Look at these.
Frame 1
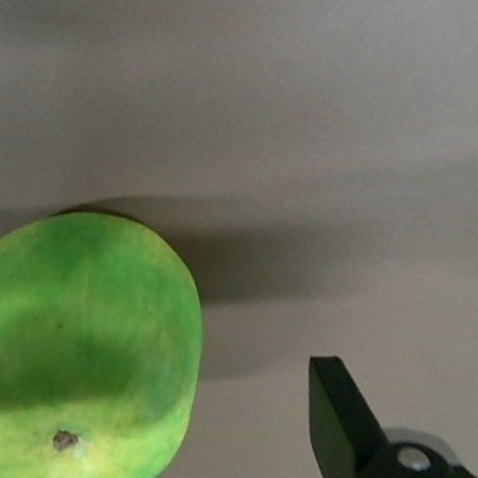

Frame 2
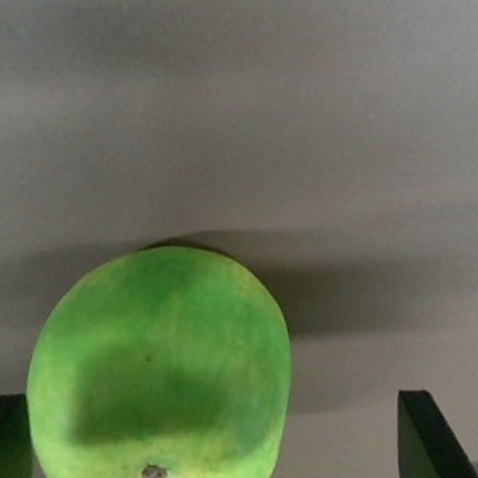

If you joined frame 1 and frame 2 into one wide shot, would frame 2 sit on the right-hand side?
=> no
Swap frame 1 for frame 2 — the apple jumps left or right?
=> right
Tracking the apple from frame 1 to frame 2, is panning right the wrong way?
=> no
